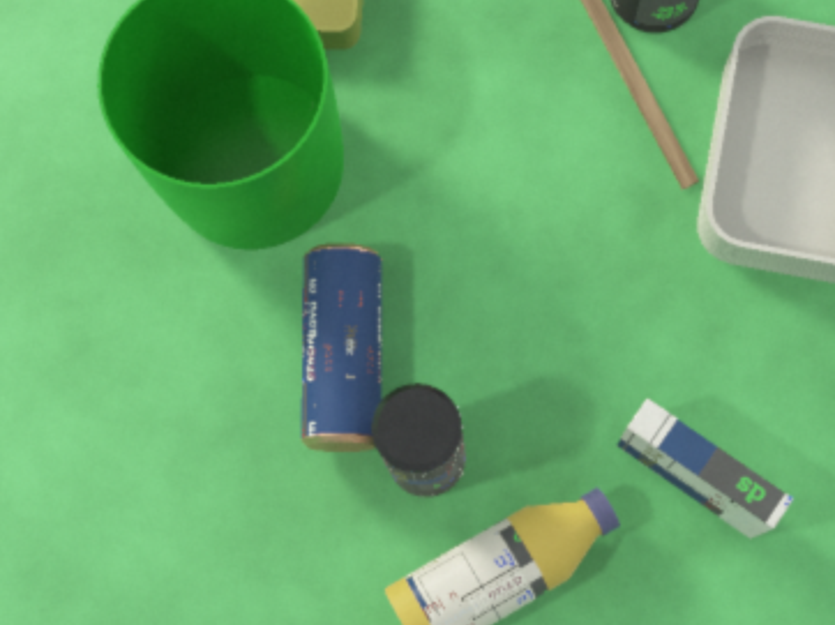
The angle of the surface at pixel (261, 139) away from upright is 90°.
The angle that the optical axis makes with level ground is 75°.
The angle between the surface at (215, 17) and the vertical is 1°.
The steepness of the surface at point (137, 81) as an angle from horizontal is 89°.
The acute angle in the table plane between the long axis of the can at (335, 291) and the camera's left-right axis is 90°.
